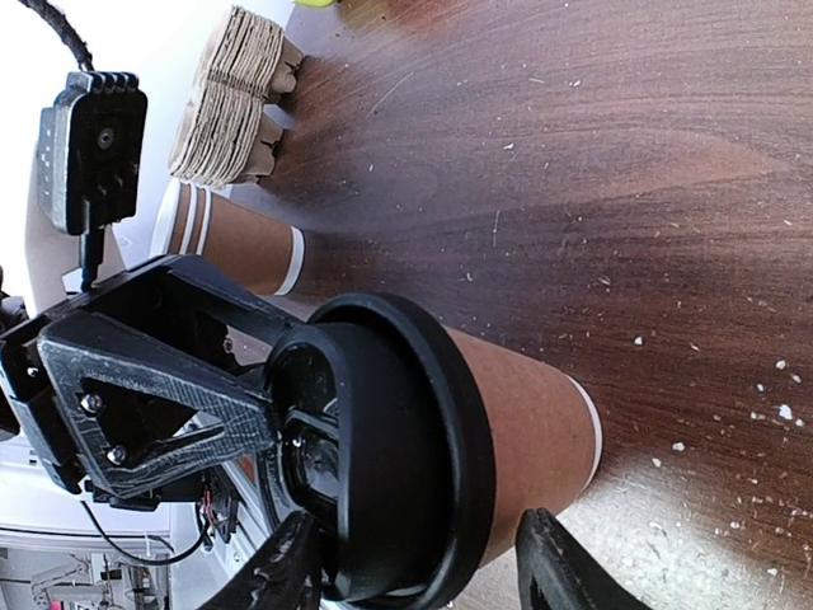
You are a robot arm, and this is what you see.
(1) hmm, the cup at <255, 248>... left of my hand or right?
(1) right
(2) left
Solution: (2) left
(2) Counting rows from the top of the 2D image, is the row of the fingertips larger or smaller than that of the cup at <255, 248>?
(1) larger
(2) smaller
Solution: (1) larger
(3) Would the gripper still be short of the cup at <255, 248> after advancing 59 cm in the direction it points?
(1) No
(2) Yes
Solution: (1) No
